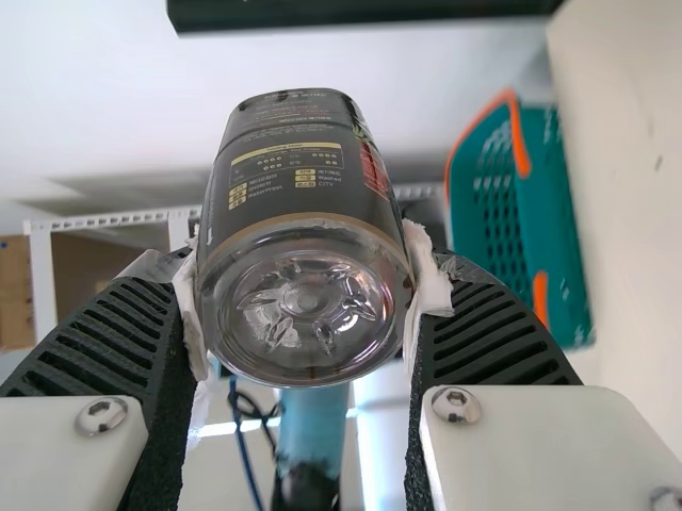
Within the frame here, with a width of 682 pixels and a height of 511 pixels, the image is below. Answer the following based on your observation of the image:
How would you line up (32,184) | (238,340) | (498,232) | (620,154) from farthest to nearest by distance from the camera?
(32,184) → (498,232) → (620,154) → (238,340)

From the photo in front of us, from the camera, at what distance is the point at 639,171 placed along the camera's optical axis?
16.03 inches

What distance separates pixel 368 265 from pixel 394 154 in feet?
3.540

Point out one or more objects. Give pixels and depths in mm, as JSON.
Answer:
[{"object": "bottle", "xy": [293, 181], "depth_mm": 104}]

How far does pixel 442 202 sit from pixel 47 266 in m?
1.103

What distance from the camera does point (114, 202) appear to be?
132.4cm

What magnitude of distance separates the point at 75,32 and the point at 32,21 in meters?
0.042

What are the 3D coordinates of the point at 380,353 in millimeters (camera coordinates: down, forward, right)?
(26, 110, 10)

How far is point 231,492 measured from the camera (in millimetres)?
2086

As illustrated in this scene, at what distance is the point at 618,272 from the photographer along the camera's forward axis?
0.450 meters

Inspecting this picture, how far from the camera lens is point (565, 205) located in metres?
0.517

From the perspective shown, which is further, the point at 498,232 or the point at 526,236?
the point at 498,232

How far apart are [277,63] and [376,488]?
90.12 inches

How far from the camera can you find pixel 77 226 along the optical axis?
110.2 centimetres

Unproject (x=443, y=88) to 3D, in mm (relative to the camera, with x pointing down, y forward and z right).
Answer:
(-310, 778, 191)

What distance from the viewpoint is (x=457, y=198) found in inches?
30.80

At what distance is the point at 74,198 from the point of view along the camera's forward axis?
1.225 m

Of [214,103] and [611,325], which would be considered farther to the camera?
[214,103]
